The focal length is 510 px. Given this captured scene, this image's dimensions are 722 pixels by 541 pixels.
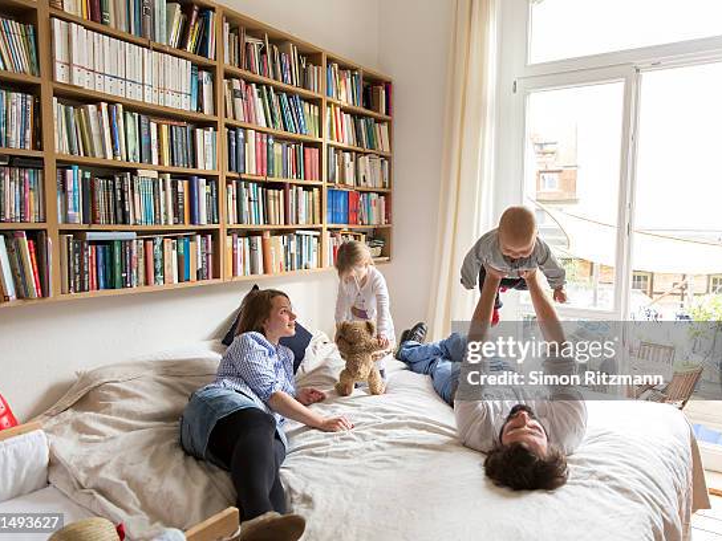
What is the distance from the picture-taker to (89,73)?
6.43ft

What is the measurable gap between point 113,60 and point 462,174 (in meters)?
2.08

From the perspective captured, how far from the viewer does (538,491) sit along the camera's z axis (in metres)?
1.43

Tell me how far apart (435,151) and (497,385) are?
6.50ft

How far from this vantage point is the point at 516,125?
3.28 meters

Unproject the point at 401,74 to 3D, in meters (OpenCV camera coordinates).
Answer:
(0.30, -1.42, 3.69)

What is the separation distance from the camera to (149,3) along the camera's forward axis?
2135mm

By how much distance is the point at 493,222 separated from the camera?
10.9 ft

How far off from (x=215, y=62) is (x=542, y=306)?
1.84 meters

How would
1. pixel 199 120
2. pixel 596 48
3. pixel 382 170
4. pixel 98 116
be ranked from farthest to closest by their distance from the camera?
1. pixel 382 170
2. pixel 596 48
3. pixel 199 120
4. pixel 98 116

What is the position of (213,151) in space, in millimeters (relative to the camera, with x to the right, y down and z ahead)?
(-705, -567, 2455)

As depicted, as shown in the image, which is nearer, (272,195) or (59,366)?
(59,366)

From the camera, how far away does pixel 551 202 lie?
3183mm

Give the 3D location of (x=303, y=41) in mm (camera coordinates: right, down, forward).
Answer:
(-322, -1285, 2870)

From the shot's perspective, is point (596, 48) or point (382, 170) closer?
point (596, 48)

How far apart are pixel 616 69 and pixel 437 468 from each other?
253 centimetres

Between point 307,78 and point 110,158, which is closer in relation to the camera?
point 110,158

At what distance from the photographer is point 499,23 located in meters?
3.23

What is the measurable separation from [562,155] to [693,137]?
2.29ft

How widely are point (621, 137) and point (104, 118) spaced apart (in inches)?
105

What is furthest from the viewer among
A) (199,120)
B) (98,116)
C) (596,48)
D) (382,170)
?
(382,170)

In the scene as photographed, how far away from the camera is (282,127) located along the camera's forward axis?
2841mm

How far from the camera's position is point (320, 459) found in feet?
5.38
